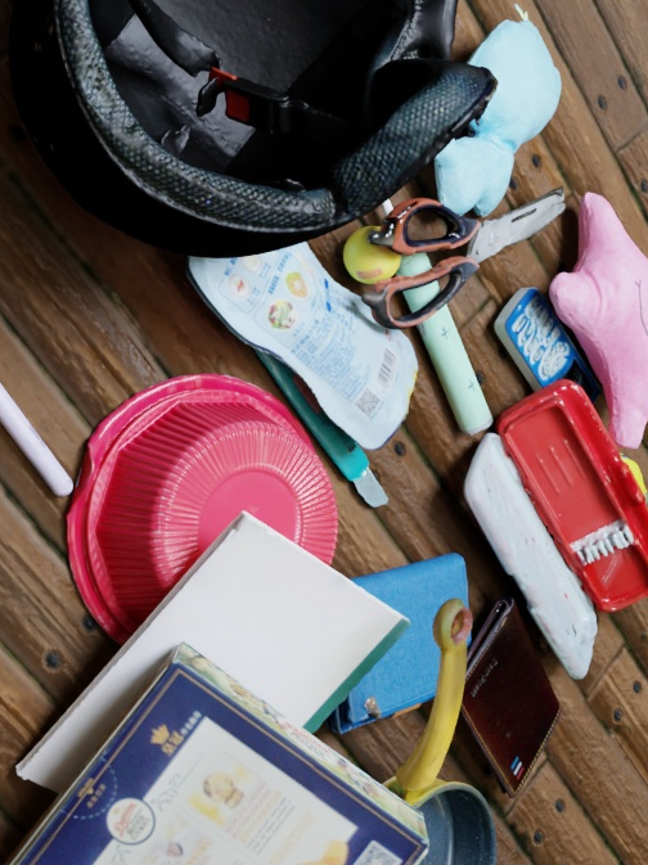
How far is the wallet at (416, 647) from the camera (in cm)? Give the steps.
Edge pixels: (460, 555), (334, 733)
Actual size: about 15.5 cm
Size in the image = sqrt((460 - 334)^2 + (733 - 555)^2) = 218 px
Focal length: about 1180 px
Distance = focal length * actual size / size in the image = 1180 * 15.5 / 218 = 83.9 cm
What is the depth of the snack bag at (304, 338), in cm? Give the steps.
Edge pixels: (192, 257), (388, 441)
Actual size: about 17.9 cm
Size in the image = sqrt((388 - 192)^2 + (441 - 257)^2) = 269 px
Distance = focal length * actual size / size in the image = 1180 * 17.9 / 269 = 78.5 cm
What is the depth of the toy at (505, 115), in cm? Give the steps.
Edge pixels: (542, 36), (441, 202)
Actual size: about 14.4 cm
Size in the image = sqrt((542 - 441)^2 + (202 - 36)^2) = 194 px
Distance = focal length * actual size / size in the image = 1180 * 14.4 / 194 = 87.6 cm
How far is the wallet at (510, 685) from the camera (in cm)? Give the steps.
Edge pixels: (503, 598), (515, 795)
Actual size: about 15.0 cm
Size in the image = sqrt((515 - 503)^2 + (795 - 598)^2) = 197 px
Distance = focal length * actual size / size in the image = 1180 * 15.0 / 197 = 89.8 cm
